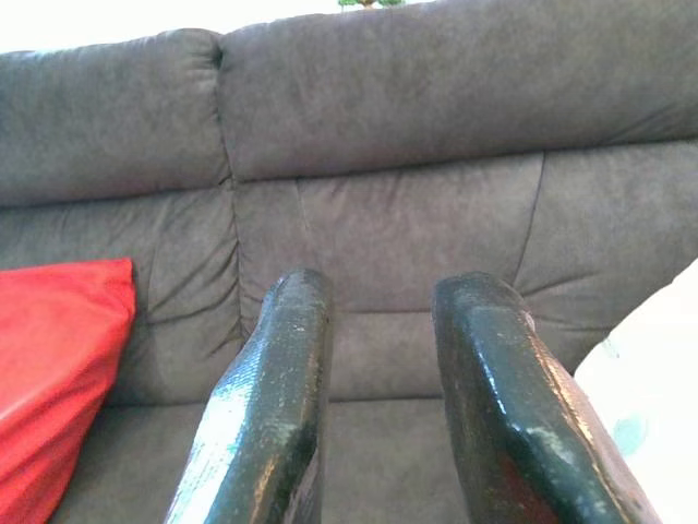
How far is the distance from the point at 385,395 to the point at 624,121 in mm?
449

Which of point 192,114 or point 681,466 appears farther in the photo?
point 192,114

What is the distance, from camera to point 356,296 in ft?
1.946

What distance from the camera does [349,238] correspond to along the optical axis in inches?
22.95

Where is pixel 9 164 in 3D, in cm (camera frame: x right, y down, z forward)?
(-47.6, -12.9, 61.3)

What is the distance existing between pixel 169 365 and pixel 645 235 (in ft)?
2.149

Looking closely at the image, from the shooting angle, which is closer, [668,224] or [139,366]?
[668,224]

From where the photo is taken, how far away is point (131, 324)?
2.016ft

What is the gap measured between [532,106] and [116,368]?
24.58 inches

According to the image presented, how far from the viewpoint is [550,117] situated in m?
0.515

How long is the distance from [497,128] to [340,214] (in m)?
0.220

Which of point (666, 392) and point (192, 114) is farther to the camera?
point (192, 114)

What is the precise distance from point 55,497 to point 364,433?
0.354 m

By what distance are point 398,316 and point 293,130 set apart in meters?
0.275

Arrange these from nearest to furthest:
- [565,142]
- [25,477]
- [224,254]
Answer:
1. [25,477]
2. [565,142]
3. [224,254]

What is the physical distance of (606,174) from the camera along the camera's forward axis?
53.4cm

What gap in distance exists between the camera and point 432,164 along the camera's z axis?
0.568m

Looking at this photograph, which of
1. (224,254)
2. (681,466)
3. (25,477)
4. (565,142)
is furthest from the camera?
(224,254)

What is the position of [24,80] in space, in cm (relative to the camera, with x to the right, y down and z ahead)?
(-43.2, -23.4, 58.3)

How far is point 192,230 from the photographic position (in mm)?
632

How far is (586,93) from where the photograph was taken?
499 mm

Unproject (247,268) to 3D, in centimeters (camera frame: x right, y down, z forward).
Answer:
(-14.9, 1.4, 63.0)

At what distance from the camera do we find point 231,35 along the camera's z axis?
0.579m
